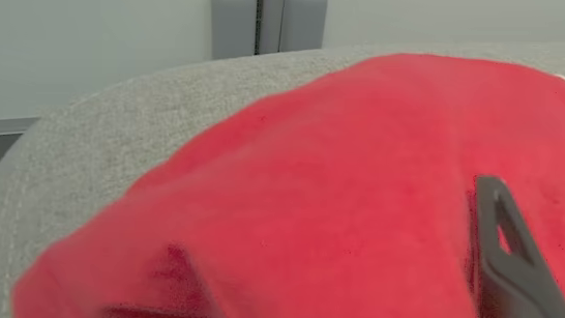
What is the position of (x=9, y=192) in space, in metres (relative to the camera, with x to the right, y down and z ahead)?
(-0.103, 0.013, 0.234)

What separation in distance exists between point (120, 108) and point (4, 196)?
0.05 m

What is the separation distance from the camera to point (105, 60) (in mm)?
548

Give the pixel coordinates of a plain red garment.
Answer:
(351, 210)

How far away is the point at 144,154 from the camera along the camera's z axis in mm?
218

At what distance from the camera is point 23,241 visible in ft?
0.69

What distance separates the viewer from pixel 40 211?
0.21 m

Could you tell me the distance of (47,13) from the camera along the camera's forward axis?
0.50 metres

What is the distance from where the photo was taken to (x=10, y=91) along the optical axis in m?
0.56

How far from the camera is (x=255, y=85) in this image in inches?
9.62

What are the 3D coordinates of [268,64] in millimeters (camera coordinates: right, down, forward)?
(-6, -47, 262)

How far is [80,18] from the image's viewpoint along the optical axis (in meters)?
0.51
